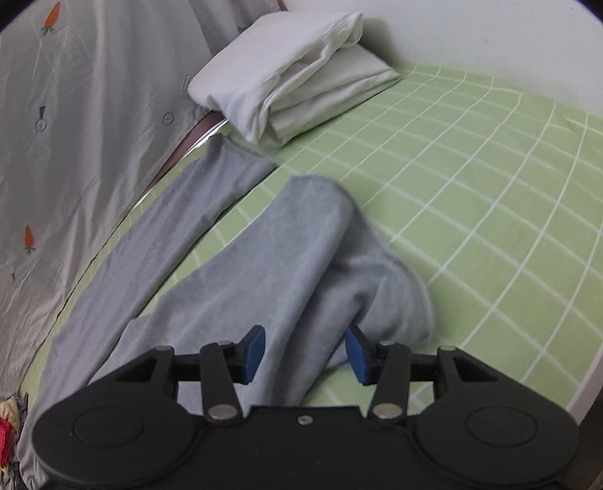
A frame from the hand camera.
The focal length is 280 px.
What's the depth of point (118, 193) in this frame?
About 51.0 cm

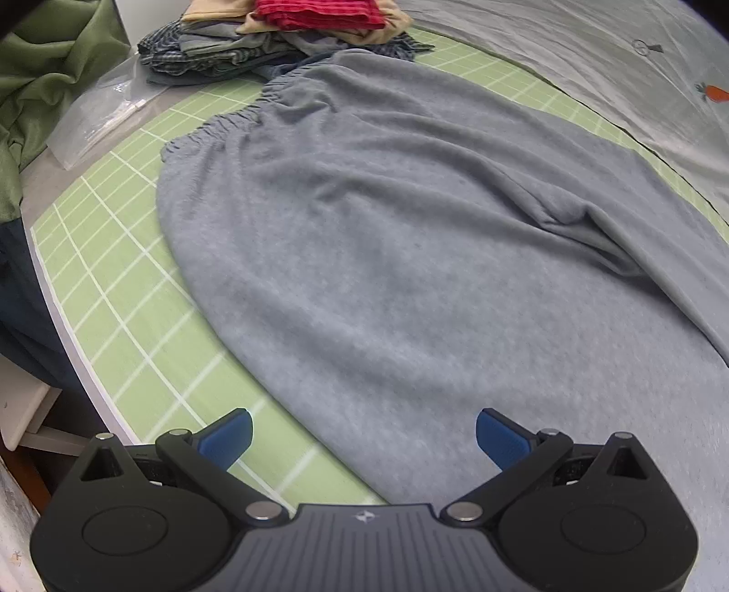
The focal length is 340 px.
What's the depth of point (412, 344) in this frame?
About 18.6 cm

